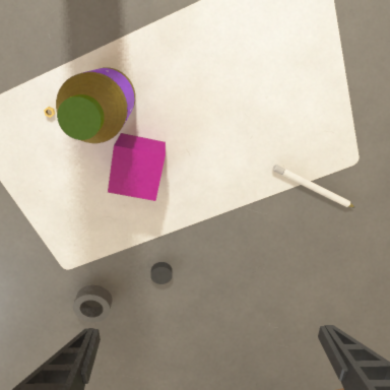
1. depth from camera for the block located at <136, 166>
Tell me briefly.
The camera is 30.5cm from the block located at <136, 166>.
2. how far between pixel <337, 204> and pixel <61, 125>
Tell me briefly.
Around 34.0cm, point to point.
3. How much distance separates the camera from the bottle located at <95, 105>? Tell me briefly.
Around 20.9cm.
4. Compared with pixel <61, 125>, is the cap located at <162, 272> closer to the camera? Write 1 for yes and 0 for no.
0
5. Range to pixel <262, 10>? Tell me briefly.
30.3cm.
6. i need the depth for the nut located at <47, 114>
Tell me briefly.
I'd say 32.0cm.
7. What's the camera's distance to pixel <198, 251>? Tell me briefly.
41.7cm from the camera.
